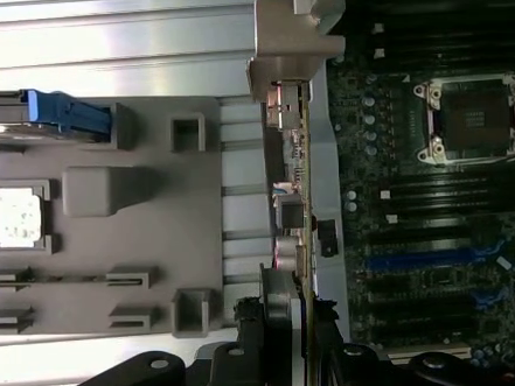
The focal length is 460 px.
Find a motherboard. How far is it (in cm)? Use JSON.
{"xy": [482, 127], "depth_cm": 38.9}
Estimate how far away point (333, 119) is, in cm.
38.8
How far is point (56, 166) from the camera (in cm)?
39.8
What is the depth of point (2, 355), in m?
0.412
